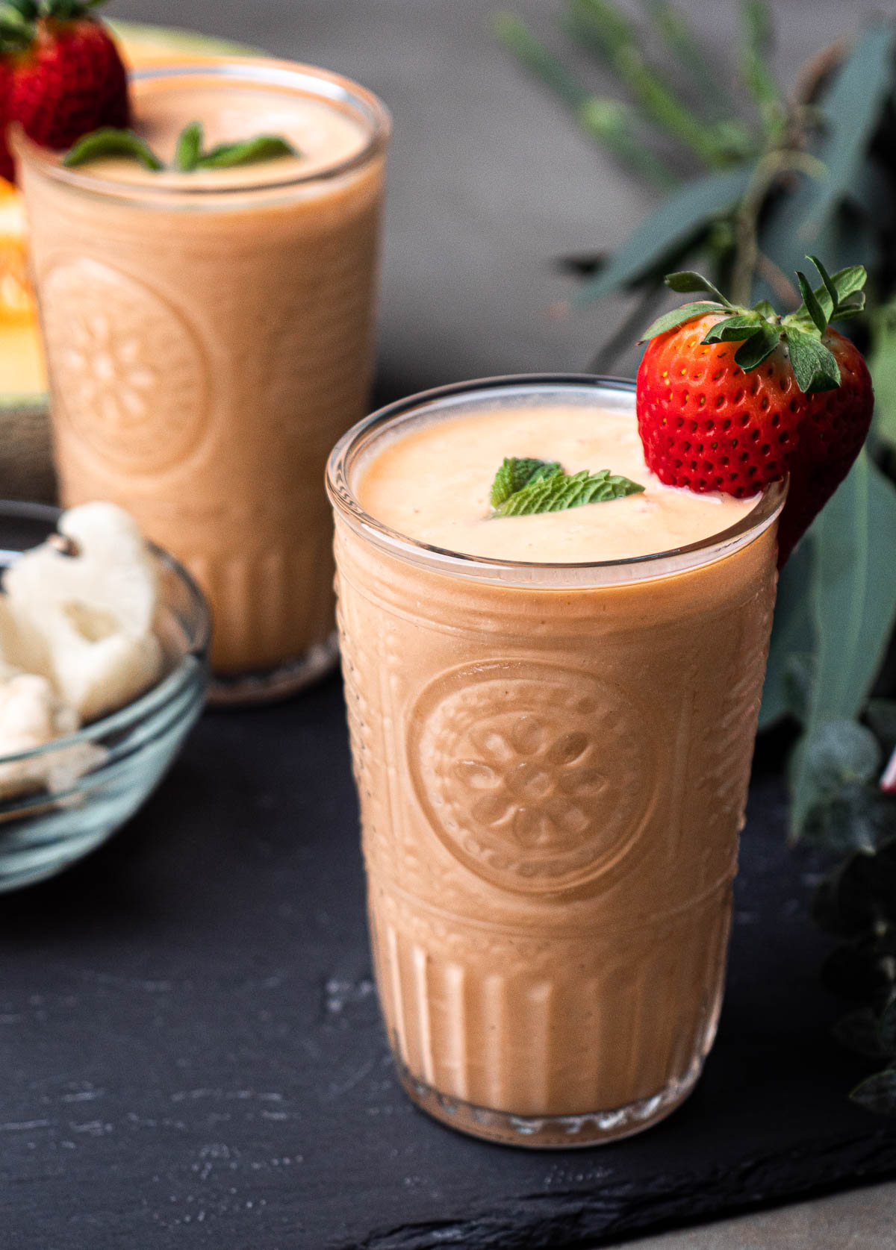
proximity winner the mint sprig on smoothie at 183,149 vs the embossed glass tumbler at 547,801: the embossed glass tumbler
camera range gap the spot at 316,223 over the strawberry with green calyx at 757,394: 15.5 cm
sensor-to-spot at 263,705 distance: 60.5 cm
